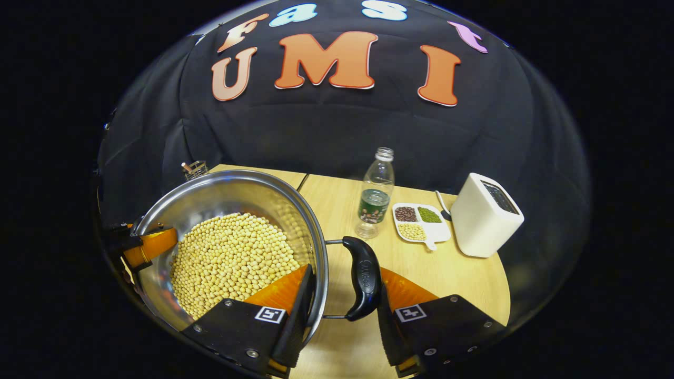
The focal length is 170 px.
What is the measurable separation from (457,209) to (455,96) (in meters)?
0.431

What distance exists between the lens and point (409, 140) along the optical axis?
53.3cm

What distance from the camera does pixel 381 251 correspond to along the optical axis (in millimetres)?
337

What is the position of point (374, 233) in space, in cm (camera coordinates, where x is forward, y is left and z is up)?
(35.7, -8.1, -10.0)

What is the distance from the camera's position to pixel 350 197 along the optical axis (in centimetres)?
51.4

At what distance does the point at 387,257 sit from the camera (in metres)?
0.322

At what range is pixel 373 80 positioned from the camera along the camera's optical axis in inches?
16.27

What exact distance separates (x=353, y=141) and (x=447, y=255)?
508 mm

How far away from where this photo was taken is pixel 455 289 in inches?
8.72

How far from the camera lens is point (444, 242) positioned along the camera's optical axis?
1.121ft

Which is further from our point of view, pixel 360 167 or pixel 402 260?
pixel 360 167

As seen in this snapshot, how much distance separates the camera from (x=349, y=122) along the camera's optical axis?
21.17 inches

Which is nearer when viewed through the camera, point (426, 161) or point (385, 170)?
point (385, 170)

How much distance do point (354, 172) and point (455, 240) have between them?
0.464 m

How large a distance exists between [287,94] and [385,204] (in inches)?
20.96

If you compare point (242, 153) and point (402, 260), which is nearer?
point (402, 260)

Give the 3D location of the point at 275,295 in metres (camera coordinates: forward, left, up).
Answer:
(0.077, 0.037, -0.067)

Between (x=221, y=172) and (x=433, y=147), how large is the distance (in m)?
0.633

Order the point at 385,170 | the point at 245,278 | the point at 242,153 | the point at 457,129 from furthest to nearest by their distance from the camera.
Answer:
1. the point at 242,153
2. the point at 457,129
3. the point at 385,170
4. the point at 245,278

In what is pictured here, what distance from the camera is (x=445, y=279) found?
24.9 centimetres

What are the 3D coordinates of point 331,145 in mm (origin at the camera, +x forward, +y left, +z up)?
(607, 23, 204)

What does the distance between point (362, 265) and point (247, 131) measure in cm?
72.5

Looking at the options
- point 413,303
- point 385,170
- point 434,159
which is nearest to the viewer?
point 413,303
